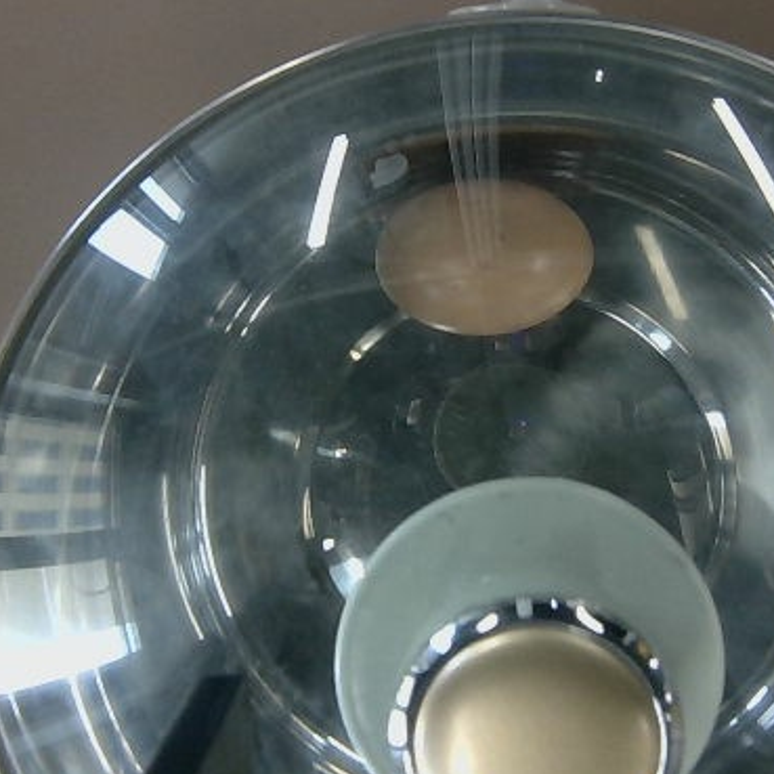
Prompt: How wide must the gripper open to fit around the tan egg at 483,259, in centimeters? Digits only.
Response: 5.8

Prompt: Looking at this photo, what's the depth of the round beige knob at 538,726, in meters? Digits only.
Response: 0.142

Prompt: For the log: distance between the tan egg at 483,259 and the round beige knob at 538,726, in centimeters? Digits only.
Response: 13.7

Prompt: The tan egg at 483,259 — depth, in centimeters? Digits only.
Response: 25.6

